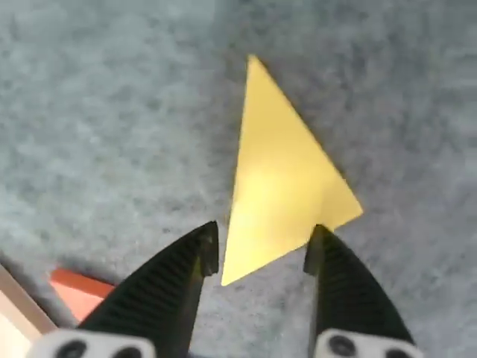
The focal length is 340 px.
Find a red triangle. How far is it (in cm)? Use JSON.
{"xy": [82, 292], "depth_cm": 15.5}
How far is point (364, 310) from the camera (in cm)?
8.5
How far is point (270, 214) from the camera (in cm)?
13.9
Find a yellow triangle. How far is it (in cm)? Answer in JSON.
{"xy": [291, 189], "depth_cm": 13.3}
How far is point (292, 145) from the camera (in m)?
0.12
